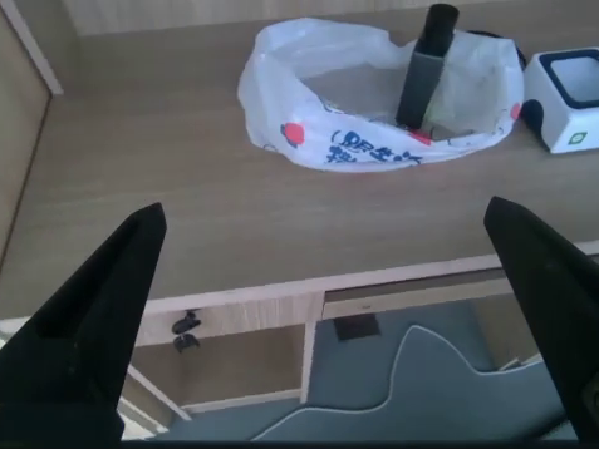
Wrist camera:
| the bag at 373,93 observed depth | 53.8 cm |
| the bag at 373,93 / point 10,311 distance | 46.9 cm |
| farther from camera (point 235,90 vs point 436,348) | point 436,348 |
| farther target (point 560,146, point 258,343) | point 258,343 |
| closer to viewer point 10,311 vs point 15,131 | point 10,311 |
